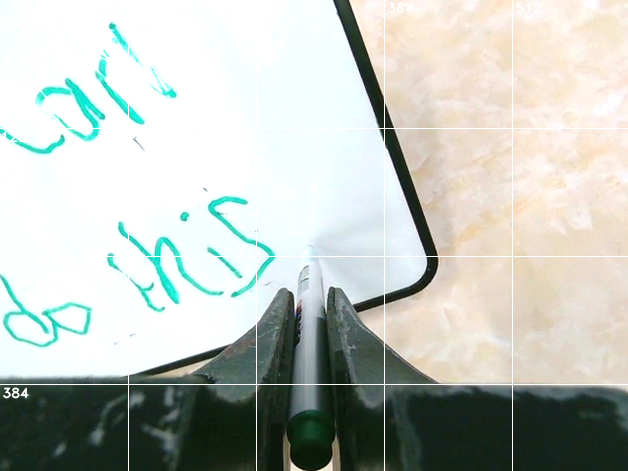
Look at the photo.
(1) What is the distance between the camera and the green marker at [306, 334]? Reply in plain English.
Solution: The distance from the camera to the green marker at [306, 334] comes out to 118mm.
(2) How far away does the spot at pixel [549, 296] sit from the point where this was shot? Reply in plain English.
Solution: The distance from the camera to the spot at pixel [549, 296] comes out to 228mm.
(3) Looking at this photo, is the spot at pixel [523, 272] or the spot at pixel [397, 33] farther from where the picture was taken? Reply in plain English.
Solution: Between the spot at pixel [523, 272] and the spot at pixel [397, 33], the more distant from the lens is the spot at pixel [397, 33].
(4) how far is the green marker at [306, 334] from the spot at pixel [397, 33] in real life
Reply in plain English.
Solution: From the spot at pixel [397, 33] to the green marker at [306, 334] it is 309mm.
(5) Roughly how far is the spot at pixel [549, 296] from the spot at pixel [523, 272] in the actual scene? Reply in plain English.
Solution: The distance from the spot at pixel [549, 296] to the spot at pixel [523, 272] is 19mm.
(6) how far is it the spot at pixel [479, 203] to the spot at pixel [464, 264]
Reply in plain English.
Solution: The spot at pixel [464, 264] lies at a distance from the spot at pixel [479, 203] of about 42mm.
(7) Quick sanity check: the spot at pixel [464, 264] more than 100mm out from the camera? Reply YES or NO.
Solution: YES
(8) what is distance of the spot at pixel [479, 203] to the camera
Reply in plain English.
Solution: Along the camera's viewing axis, the spot at pixel [479, 203] is 264mm out.
